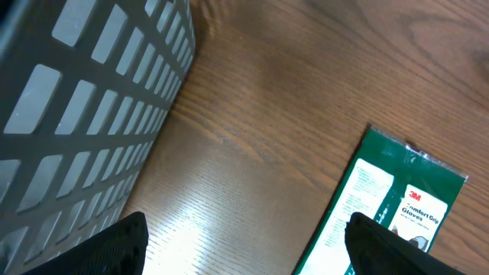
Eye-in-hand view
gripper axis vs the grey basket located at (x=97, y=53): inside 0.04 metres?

no

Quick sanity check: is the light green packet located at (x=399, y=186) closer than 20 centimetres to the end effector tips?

no

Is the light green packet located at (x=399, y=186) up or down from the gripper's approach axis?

down

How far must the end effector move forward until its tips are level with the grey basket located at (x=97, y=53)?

4.3 centimetres

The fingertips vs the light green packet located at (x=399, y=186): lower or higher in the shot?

lower

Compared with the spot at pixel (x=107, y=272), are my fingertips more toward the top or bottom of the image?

top

